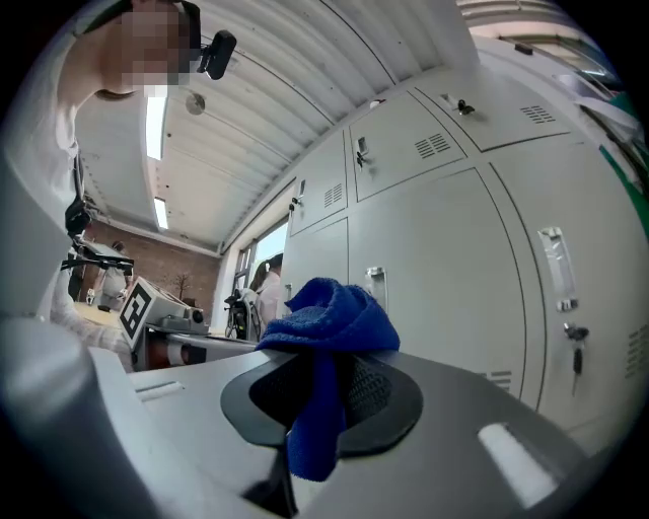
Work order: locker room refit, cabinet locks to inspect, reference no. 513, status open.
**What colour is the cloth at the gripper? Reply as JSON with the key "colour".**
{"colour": "blue"}

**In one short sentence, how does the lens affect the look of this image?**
The wide fisheye lens curves straight lines and leaves the corners dark.

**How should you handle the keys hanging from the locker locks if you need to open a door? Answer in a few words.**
Turn gently, without bending them

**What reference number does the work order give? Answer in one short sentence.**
The work order's reference number is 513.

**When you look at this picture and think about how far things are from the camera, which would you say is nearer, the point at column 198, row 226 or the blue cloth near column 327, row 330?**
The blue cloth near column 327, row 330 is closer to the camera.

